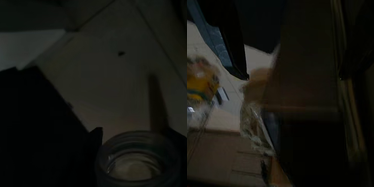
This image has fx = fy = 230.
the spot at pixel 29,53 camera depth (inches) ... 20.7
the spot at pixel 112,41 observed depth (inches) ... 23.6
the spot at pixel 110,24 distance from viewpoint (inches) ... 23.1
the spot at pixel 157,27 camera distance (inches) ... 22.0
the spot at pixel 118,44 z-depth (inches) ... 23.5
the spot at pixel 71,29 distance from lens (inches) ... 22.7
